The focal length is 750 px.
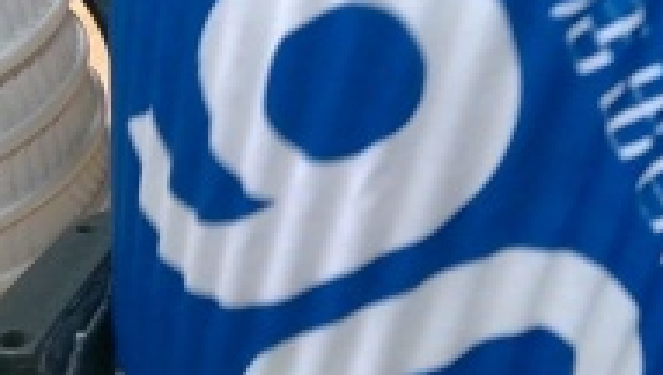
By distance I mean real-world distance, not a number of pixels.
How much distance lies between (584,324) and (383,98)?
0.075 feet

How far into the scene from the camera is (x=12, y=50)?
5.19 inches

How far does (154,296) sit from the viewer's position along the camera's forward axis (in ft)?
0.204

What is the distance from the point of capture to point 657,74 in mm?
49

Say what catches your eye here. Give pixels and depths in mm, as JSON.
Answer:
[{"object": "blue cup", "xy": [425, 196], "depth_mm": 51}]

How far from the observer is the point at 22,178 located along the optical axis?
14.4 centimetres

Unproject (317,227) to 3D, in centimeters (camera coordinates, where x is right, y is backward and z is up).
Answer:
(-0.1, -5.3, -0.3)

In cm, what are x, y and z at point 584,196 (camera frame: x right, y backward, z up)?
(1.7, -5.2, -0.1)

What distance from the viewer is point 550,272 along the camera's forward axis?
0.053 m

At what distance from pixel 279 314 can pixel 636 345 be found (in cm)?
2.7

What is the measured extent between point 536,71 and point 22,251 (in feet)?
0.419

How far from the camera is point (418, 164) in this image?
5.1cm

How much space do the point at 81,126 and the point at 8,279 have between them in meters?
0.034

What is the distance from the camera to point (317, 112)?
0.166 ft

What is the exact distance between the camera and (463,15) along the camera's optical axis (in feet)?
0.155
